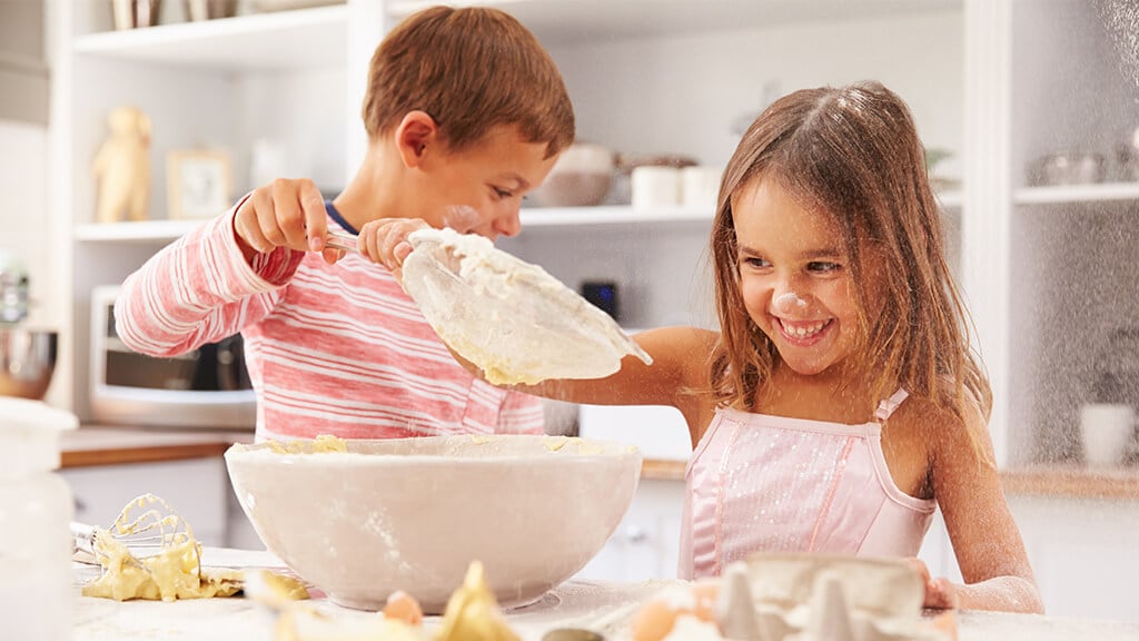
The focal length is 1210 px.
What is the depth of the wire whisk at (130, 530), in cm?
68.1
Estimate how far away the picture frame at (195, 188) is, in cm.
211.3
